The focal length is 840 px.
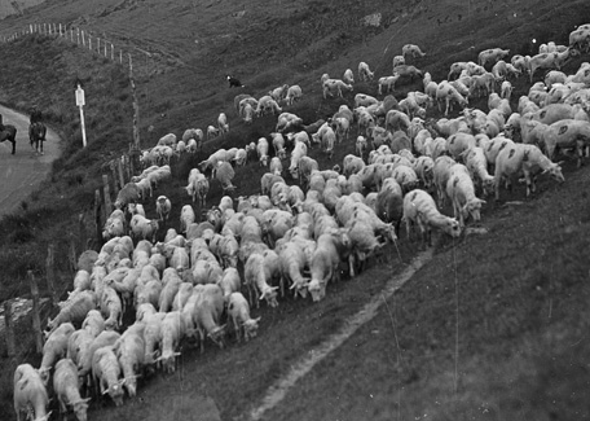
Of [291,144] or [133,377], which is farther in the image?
[291,144]

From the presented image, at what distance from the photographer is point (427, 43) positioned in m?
41.2

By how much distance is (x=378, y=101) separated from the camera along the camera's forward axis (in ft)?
106

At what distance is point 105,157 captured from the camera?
38.6 metres

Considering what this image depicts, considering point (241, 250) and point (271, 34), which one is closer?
point (241, 250)

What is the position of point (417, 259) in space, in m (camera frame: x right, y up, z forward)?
(2.38, -0.95, 16.51)

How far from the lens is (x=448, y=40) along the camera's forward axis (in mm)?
40187

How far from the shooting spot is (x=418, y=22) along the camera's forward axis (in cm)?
4672

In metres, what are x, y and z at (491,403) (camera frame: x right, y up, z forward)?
(2.32, -2.28, 10.14)

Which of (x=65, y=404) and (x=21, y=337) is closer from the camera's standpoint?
(x=65, y=404)

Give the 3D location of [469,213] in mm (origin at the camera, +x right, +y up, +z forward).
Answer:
(3577, -47, 17376)

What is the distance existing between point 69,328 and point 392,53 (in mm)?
28200

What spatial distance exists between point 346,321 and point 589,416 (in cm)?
559

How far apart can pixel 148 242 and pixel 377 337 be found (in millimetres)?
10776

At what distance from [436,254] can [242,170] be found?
13519 millimetres

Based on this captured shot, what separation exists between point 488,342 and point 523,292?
156 centimetres

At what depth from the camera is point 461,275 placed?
14466 millimetres

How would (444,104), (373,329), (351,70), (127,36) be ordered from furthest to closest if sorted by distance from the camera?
(127,36)
(351,70)
(444,104)
(373,329)

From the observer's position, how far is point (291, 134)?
29840 millimetres

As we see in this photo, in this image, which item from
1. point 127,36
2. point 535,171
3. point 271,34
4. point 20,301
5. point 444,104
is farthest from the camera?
point 127,36

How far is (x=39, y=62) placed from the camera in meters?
71.9

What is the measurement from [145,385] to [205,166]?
14523mm

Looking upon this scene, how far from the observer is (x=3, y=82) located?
7108 centimetres
